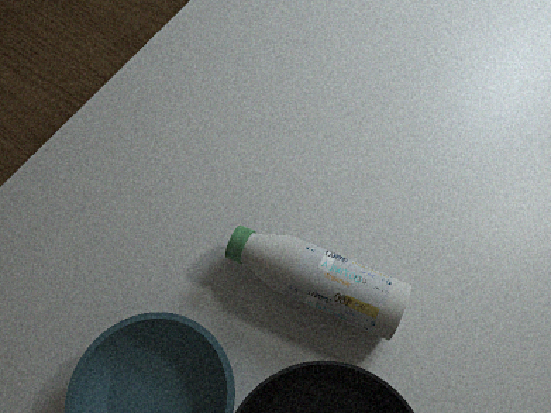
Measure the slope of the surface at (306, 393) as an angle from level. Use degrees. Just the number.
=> 0
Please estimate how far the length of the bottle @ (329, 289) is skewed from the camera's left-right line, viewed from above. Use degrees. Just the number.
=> 25
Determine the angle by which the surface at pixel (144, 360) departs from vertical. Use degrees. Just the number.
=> 90
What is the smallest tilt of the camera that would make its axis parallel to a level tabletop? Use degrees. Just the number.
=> 67
